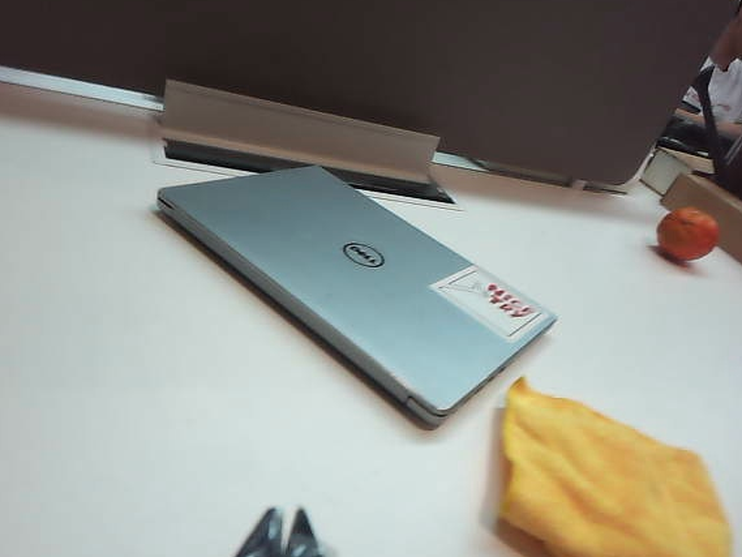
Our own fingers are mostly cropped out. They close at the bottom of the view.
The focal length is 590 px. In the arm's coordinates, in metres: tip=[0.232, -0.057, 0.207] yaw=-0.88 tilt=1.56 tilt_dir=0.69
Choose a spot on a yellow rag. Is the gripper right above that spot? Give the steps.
Yellow rag: pixel (613, 491)
Going straight down, the gripper lands: below the picture
Error right in the picture ~ 0.238 m
Error up in the picture ~ 0.216 m
Picture right, in the arm's axes = (cos(yaw), sin(yaw)) = (cos(-0.88), sin(-0.88)) = (0.637, -0.771)
Picture up, in the arm's axes = (-sin(yaw), cos(yaw)) = (0.771, 0.637)
Move = error right * picture right + error up * picture up = 0.238 * (0.637, -0.771) + 0.216 * (0.771, 0.637) = (0.318, -0.046) m
Goal = tip + move = (0.232, -0.057) + (0.318, -0.046) = (0.550, -0.103) m
Length of the move = sqrt(0.318**2 + (-0.046)**2) = 0.321 m
Lined up (within 0.02 m)? 0.321 >= 0.02, so no
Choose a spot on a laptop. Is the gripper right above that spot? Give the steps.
Laptop: pixel (346, 274)
Going straight down, the gripper lands: below the picture
Error right in the picture ~ 0.049 m
Error up in the picture ~ 0.393 m
Picture right, in the arm's axes = (cos(yaw), sin(yaw)) = (cos(-0.88), sin(-0.88)) = (0.637, -0.771)
Picture up, in the arm's axes = (-sin(yaw), cos(yaw)) = (0.771, 0.637)
Move = error right * picture right + error up * picture up = 0.049 * (0.637, -0.771) + 0.393 * (0.771, 0.637) = (0.334, 0.213) m
Goal = tip + move = (0.232, -0.057) + (0.334, 0.213) = (0.566, 0.156) m
Length of the move = sqrt(0.334**2 + 0.213**2) = 0.396 m
Lined up (within 0.02 m)? 0.396 >= 0.02, so no
